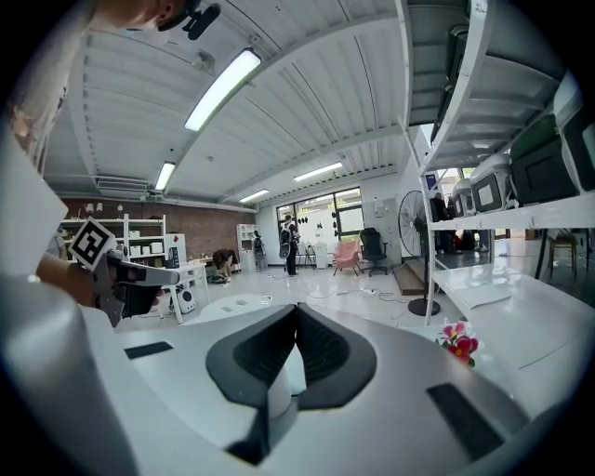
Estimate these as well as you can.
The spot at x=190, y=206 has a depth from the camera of 3.78 metres.
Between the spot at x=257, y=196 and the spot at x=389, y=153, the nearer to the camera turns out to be the spot at x=389, y=153.
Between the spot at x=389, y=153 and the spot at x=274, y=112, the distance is 2.88 metres.
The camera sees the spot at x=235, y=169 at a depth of 3.07 metres.
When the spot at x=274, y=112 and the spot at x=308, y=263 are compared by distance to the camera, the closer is the spot at x=274, y=112.
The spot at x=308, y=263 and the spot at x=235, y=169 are 3.68 metres apart.
